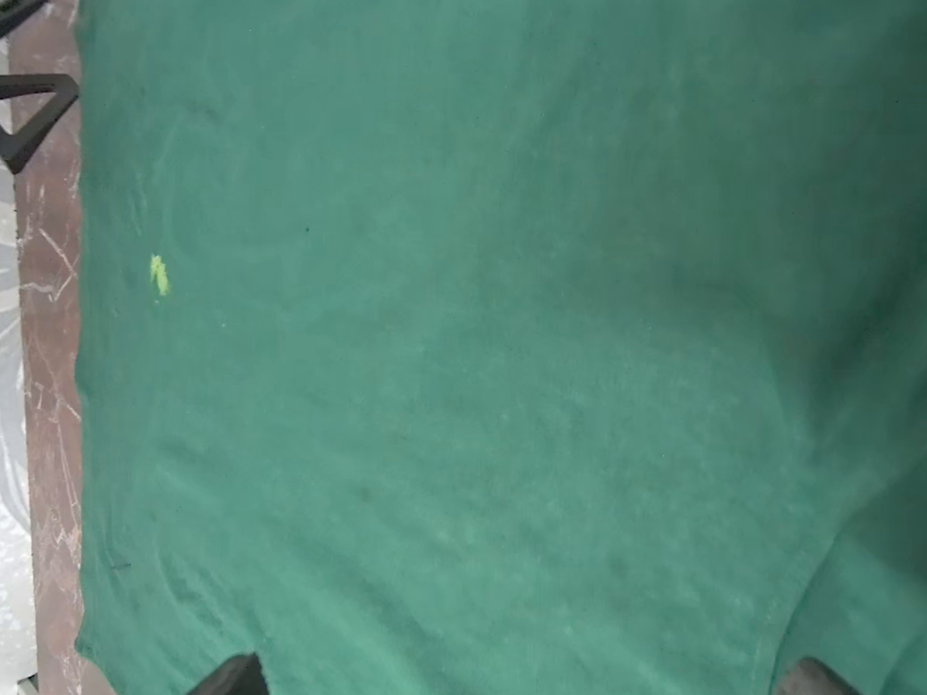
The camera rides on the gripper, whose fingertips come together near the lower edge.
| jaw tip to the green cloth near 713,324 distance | 100 mm. |
